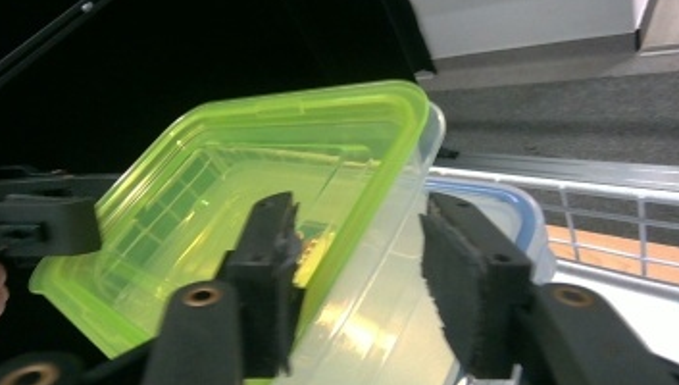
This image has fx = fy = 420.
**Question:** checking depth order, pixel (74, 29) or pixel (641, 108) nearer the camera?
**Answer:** pixel (74, 29)

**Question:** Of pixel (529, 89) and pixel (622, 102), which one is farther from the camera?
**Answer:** pixel (529, 89)

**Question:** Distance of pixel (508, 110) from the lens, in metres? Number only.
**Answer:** 1.51

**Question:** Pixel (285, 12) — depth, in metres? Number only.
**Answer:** 1.29

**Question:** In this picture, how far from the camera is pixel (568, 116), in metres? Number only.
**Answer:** 1.37

